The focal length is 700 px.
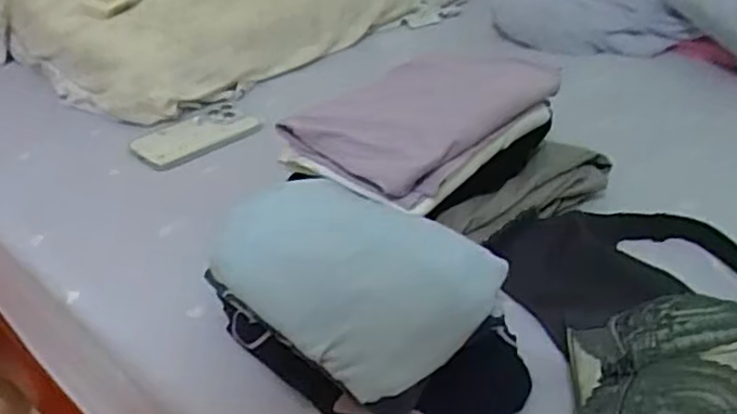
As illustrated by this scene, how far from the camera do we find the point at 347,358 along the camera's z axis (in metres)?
0.45

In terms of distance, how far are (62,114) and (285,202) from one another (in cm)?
43.4

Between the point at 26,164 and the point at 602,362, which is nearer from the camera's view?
the point at 602,362

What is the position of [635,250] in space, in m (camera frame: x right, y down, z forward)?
(0.254, 0.042, 0.662)

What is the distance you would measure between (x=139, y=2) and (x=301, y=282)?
555mm

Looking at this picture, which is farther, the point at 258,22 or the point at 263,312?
the point at 258,22

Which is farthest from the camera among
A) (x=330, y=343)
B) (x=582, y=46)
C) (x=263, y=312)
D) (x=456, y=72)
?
(x=582, y=46)

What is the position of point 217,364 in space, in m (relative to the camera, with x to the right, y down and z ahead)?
(-0.124, 0.129, 0.570)

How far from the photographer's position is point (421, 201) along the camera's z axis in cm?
57.0

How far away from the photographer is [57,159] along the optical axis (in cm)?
78.6

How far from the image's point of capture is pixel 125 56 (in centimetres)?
83.5

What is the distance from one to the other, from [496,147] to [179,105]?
1.395 feet

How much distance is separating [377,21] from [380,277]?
662mm

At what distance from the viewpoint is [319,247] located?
522 millimetres

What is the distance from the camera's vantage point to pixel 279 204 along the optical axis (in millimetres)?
579

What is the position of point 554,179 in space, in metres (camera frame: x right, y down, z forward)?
(0.175, -0.026, 0.655)

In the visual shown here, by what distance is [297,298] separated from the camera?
0.51m

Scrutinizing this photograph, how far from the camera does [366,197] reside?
1.807 feet

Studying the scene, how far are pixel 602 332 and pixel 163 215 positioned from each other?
0.42 meters

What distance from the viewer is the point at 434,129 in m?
0.58

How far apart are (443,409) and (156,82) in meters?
0.52

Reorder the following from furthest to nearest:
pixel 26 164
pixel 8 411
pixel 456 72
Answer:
1. pixel 8 411
2. pixel 26 164
3. pixel 456 72
